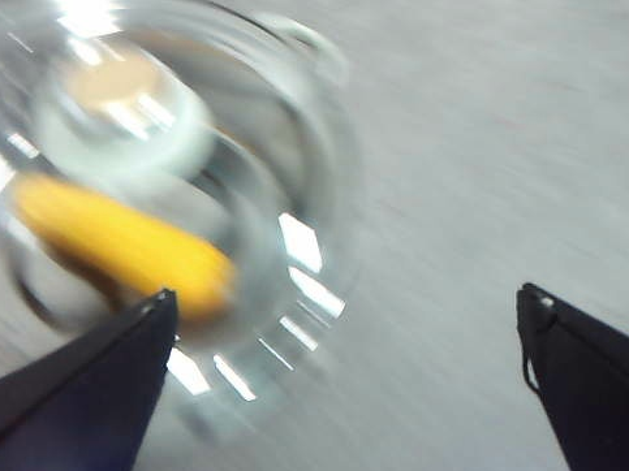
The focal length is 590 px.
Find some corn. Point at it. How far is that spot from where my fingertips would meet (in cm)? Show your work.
Where the fingertips would meet: pixel (348, 306), depth ≈ 13.3 cm
Corn: pixel (124, 246), depth ≈ 32.2 cm
Forward = object depth - fingertip depth = 32.2 - 13.3 = 18.9 cm
Right of the fingertips ≈ -12.1 cm
Down from the fingertips ≈ 0.6 cm
Distance = √(forward² + right² + down²) = √(18.9² + (-12.1)² + 0.6²) = 22.4 cm
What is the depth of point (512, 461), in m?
0.40
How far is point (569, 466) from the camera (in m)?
0.11
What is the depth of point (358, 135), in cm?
51.1
